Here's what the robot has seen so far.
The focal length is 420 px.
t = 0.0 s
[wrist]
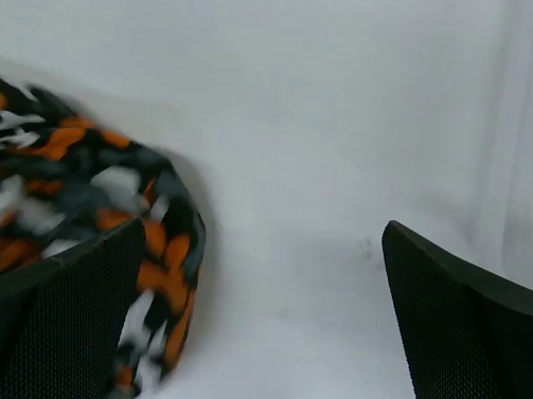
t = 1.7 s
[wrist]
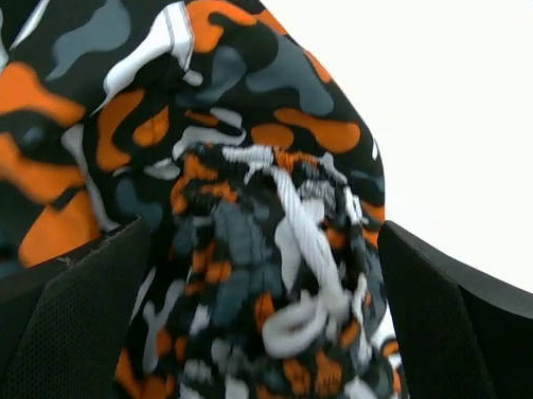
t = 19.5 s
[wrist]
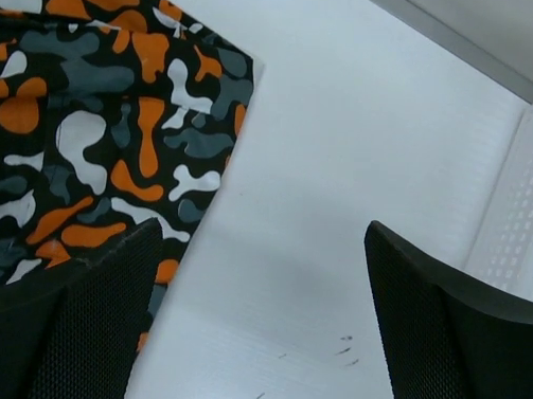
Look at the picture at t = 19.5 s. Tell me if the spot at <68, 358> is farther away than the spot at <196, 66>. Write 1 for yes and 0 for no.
0
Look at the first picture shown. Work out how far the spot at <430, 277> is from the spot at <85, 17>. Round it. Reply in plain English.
About 0.39 m.
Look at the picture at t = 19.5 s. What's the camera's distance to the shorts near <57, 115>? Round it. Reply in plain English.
It's 0.28 m away.
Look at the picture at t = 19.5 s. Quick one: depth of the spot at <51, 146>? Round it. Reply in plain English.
The spot at <51, 146> sits about 0.28 m away.
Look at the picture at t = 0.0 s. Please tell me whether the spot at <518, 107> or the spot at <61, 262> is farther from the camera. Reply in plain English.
The farther one is the spot at <518, 107>.
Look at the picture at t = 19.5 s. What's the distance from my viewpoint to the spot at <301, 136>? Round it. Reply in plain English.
I'd say 0.35 m.
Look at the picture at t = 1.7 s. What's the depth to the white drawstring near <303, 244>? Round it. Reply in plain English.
Roughly 0.17 m from the viewpoint.
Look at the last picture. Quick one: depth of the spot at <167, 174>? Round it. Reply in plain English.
That's 0.31 m.
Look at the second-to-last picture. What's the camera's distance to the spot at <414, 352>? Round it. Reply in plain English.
Its depth is about 0.11 m.
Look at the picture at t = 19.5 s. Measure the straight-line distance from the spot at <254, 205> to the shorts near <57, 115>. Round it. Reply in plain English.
That's roughly 0.16 m.
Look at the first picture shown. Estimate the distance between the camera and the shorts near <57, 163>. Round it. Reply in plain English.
Its depth is about 0.33 m.
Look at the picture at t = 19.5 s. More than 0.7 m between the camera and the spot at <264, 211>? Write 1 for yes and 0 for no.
0
